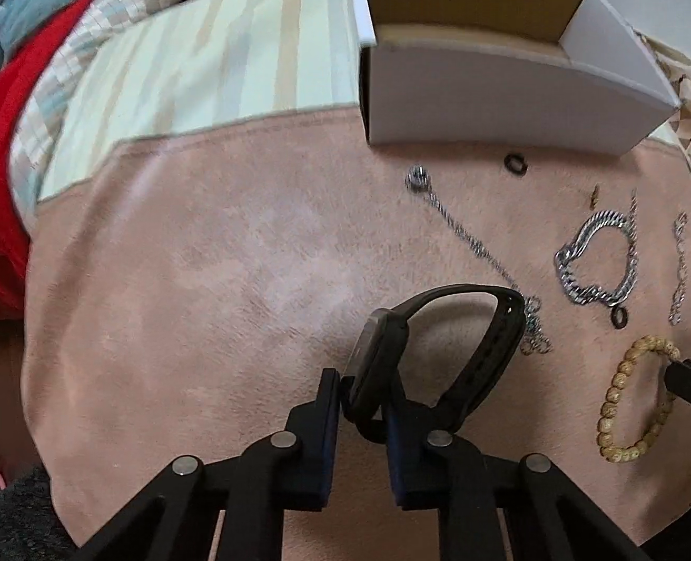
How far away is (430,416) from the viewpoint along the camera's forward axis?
88mm

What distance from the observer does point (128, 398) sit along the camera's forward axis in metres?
0.143

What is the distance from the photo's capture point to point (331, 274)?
15.0 centimetres

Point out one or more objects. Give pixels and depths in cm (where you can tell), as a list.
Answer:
- black watch (408, 356)
- white box (487, 88): 11.4 cm

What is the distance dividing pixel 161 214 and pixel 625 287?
0.274 metres

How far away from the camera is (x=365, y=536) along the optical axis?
0.124 meters

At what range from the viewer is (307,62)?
17.4cm

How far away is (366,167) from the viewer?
0.158 meters

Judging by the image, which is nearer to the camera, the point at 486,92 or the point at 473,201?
the point at 486,92

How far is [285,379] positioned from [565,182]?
0.188 m

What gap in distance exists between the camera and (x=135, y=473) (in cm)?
13.5

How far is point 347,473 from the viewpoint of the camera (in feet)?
0.435

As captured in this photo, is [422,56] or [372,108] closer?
[422,56]

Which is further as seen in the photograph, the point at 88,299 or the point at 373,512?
the point at 88,299

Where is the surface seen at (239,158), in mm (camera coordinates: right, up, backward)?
(-59, 68, -164)

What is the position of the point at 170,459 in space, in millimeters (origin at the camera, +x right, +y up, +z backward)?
(-96, -95, -137)

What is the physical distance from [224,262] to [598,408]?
21.7 cm

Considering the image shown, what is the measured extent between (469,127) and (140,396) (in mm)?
227
